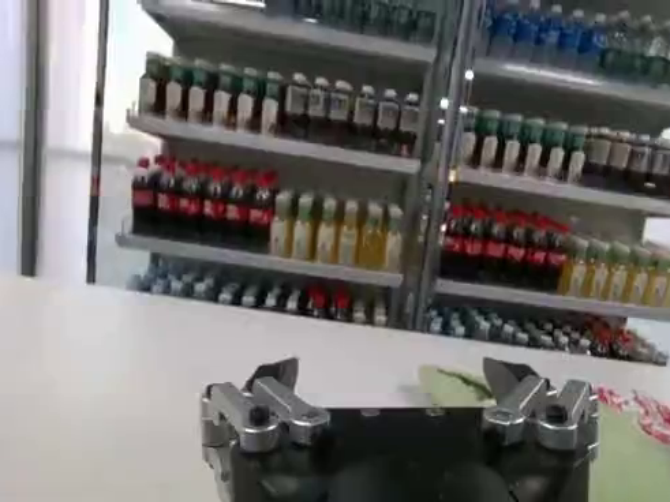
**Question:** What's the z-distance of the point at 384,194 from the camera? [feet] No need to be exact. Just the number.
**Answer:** 6

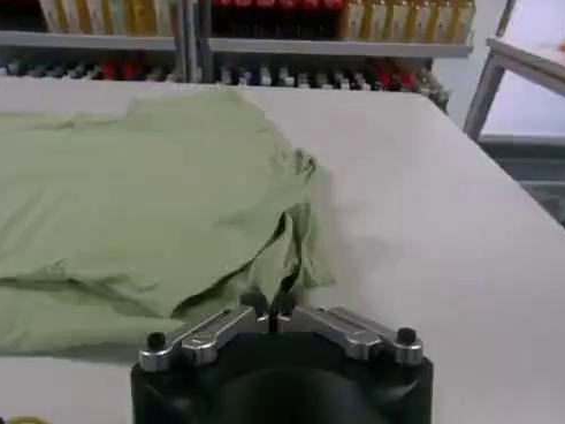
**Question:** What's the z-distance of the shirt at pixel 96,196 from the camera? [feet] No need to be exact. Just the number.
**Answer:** 1

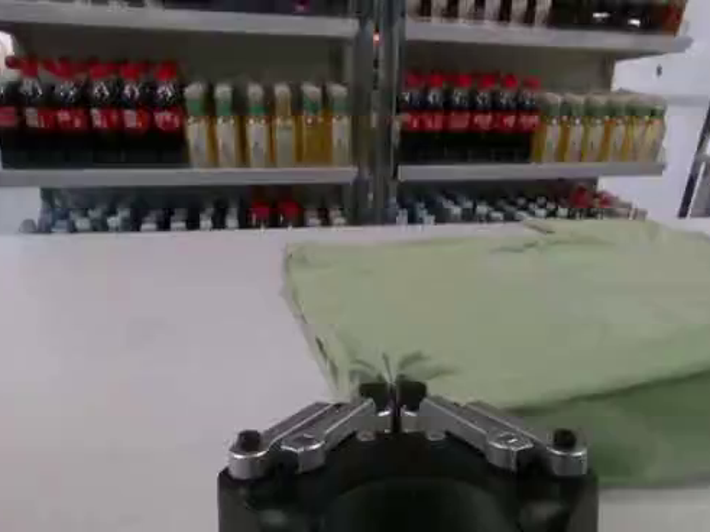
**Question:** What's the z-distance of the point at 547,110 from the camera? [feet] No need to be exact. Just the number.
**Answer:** 4

